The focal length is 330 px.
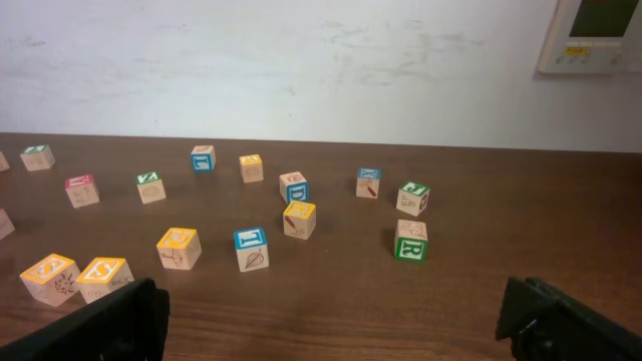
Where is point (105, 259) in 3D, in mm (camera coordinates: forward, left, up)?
(304, 200, -75)

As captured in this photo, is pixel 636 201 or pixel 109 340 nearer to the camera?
pixel 109 340

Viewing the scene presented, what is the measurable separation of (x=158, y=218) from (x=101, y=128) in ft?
1.21

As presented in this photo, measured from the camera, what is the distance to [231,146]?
0.61 metres

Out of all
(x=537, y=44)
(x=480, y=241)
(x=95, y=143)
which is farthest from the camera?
(x=95, y=143)

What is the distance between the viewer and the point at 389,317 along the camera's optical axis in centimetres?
28.7

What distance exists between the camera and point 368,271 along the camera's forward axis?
0.34 meters

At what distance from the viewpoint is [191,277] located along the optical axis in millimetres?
326

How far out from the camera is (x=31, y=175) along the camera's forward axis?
1.665ft

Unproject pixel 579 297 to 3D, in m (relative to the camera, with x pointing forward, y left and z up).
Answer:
(0.306, -0.248, -0.112)

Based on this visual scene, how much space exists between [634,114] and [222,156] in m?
0.73

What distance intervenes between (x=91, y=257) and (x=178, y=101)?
0.35m

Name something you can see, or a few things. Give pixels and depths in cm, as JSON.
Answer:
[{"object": "wall panel", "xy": [597, 36], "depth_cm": 50.2}]

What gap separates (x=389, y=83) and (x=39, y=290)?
539 mm

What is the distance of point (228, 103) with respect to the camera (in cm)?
60.7

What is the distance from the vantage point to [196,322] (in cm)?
28.1

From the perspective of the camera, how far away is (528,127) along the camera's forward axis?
1.942 ft

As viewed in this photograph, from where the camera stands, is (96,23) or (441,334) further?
(96,23)
